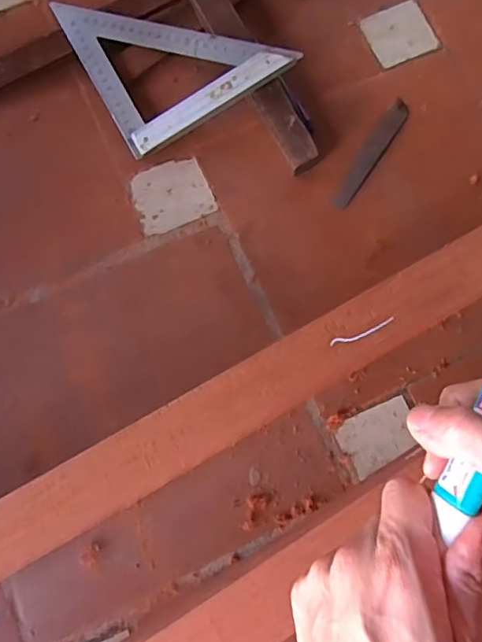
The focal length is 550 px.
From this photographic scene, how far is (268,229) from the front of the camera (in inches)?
21.36

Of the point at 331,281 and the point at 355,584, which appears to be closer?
the point at 355,584

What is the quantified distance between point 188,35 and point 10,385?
378mm

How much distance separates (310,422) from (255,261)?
0.530ft

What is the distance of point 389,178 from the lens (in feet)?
1.80

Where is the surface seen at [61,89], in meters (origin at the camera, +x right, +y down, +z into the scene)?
(-0.188, -0.243, 0.575)

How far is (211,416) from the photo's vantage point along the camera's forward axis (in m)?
0.41

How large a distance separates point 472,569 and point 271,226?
1.202ft

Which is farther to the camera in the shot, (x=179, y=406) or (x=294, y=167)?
(x=294, y=167)

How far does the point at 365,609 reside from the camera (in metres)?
0.25

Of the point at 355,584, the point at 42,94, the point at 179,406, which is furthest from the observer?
the point at 42,94

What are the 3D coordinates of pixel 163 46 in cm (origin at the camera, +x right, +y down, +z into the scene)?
(-7.8, -27.6, 54.6)

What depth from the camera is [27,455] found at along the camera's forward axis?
49.7cm

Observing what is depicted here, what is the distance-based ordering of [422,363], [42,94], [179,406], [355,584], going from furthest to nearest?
1. [42,94]
2. [422,363]
3. [179,406]
4. [355,584]

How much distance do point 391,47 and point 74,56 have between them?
0.34m

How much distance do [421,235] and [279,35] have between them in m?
0.27

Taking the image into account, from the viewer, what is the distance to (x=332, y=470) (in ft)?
1.63

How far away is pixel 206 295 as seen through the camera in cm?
53.1

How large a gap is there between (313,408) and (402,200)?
22.7 cm

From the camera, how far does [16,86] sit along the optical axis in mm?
574

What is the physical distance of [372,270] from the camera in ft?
1.74

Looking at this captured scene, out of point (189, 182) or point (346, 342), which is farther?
point (189, 182)

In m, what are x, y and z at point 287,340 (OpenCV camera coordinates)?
(0.035, 0.014, 0.417)
